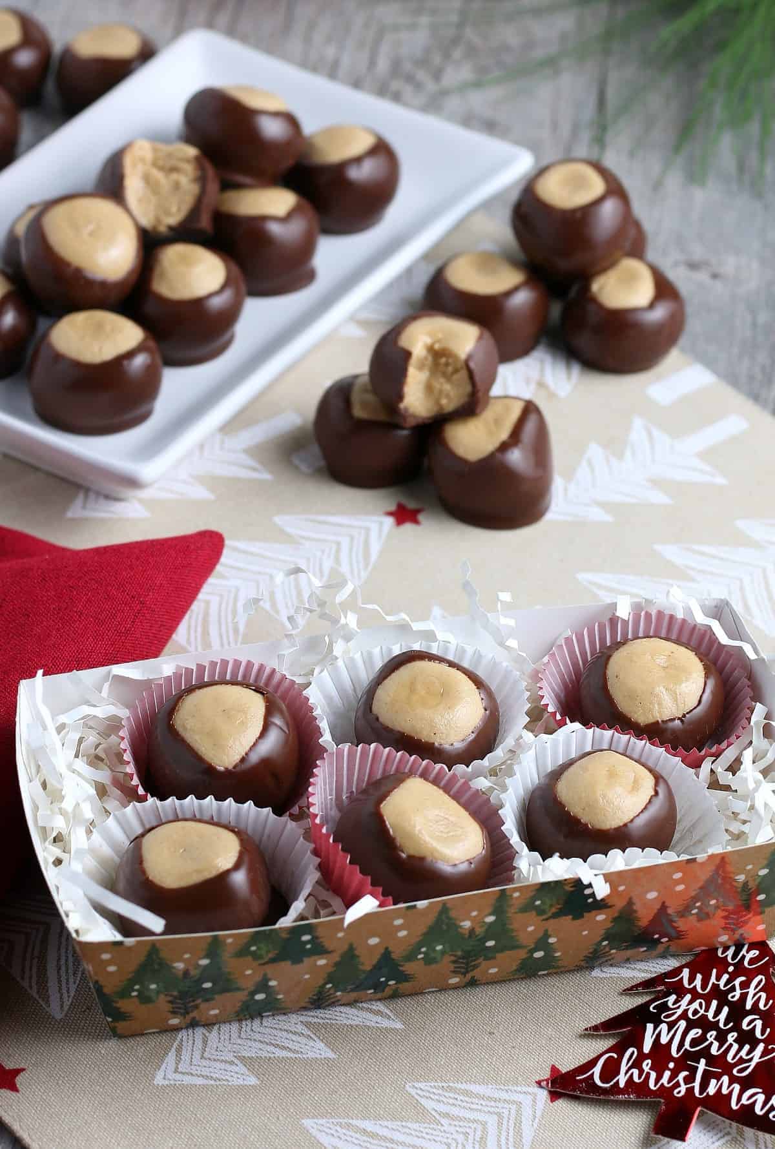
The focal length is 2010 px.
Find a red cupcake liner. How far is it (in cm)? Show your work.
Position in the image: (646, 626)
Endpoints: (546, 659), (752, 691)
Span in pixels = sqrt((752 - 546)**2 + (691 - 659)**2) = 208 px
Physical span ~ 4.6 cm
Depth = focal length * physical span / span in pixels = 2010 * 4.6 / 208 = 44.5 cm
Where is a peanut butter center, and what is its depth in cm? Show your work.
Position in the image: (429, 702)
Endpoints: (374, 691), (484, 714)
Span in pixels = sqrt((484 - 374)**2 + (714 - 691)**2) = 112 px
Physical span ~ 2.3 cm
Depth = focal length * physical span / span in pixels = 2010 * 2.3 / 112 = 41.3 cm
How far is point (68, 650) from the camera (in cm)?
44.9
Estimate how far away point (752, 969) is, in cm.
41.1
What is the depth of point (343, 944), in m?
0.381
